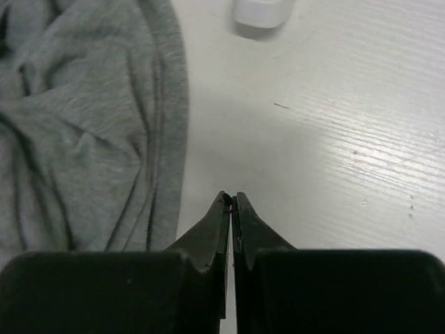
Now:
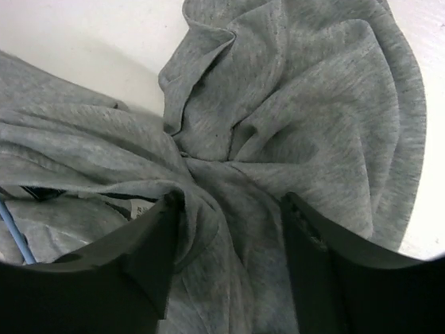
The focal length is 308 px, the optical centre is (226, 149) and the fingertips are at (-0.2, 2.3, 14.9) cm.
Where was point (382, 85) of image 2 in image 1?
[131, 12]
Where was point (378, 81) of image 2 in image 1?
[127, 10]
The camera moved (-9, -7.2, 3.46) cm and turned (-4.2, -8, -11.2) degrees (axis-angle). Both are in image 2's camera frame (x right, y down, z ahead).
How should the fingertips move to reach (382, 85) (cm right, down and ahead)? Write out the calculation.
Match in image 1: (131, 12)
Lens distortion: small
Corrected for the turn = (131, 12) rotated by (4.2, 8, 11.2) degrees = (204, -24)
Disparity in x = 204 - 382 = -178 px
Pixels from centre = 204 - 226 = -22 px
Depth = (focal length · move right - pixels from centre · move ahead) / disparity = (308 · (-9) - (-22) · 3.46) / (-178) = (-2772 - (-76.12)) / (-178) = -2695.88 / (-178) = 15.1 cm
Right of the camera ≈ 7.8 cm
Down from the camera ≈ -3.2 cm
From the fingertips = (right, down, depth) - fingertips = (7.8, -3.2, 15.1) - (-0.2, 2.3, 14.9) = (8.0, -5.5, 0.2) cm
Would closing now pinch that exact spot? no
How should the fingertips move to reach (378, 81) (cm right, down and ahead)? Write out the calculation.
Match in image 1: (127, 10)
Lens distortion: small
Corrected for the turn = (127, 10) rotated by (4.2, 8, 11.2) degrees = (201, -26)
Disparity in x = 201 - 378 = -177 px
Pixels from centre = 201 - 226 = -25 px
Depth = (focal length · move right - pixels from centre · move ahead) / disparity = (308 · (-9) - (-25) · 3.46) / (-177) = (-2772 - (-86.5)) / (-177) = -2685.5 / (-177) = 15.2 cm
Right of the camera ≈ 7.7 cm
Down from the camera ≈ -3.4 cm
From the fingertips = (right, down, depth) - fingertips = (7.7, -3.4, 15.2) - (-0.2, 2.3, 14.9) = (7.9, -5.7, 0.3) cm
Would closing now pinch that exact spot? no
